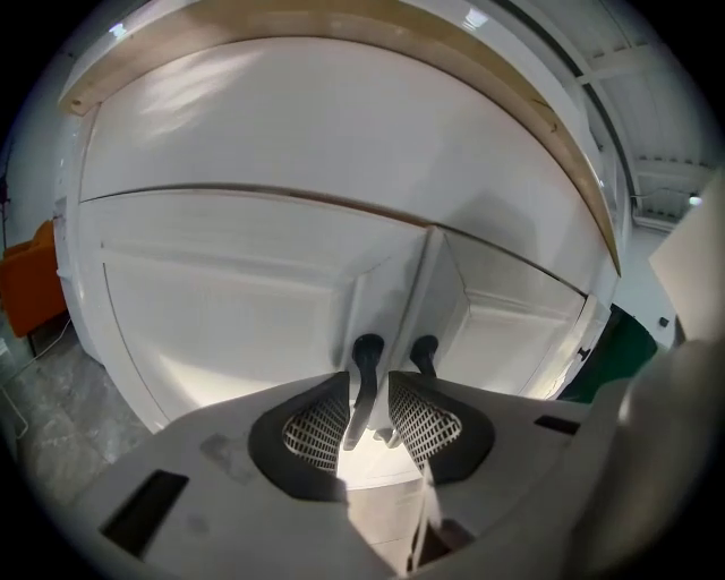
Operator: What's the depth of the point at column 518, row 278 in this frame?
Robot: 94 millimetres
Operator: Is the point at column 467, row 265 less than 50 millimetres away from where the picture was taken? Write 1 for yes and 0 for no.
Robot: 0
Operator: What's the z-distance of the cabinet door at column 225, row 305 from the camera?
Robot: 87 millimetres
